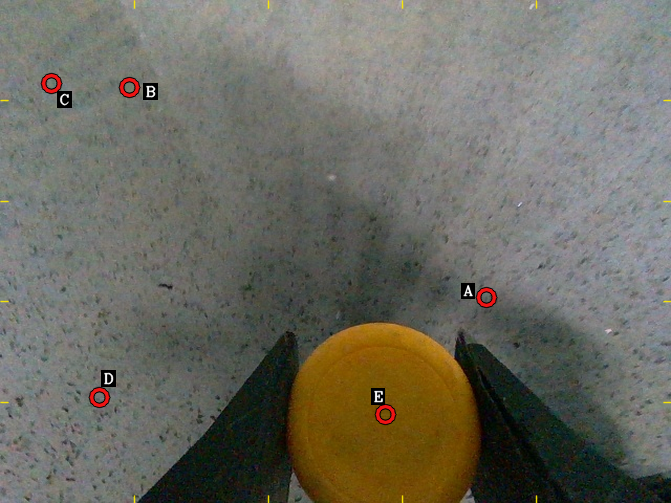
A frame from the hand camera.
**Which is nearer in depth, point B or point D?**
point D

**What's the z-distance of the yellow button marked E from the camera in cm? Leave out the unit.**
7.8

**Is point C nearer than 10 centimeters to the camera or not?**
nope

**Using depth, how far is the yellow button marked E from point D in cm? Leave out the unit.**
13.3

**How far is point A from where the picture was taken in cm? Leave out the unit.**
18.2

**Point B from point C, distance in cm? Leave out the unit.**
4.6

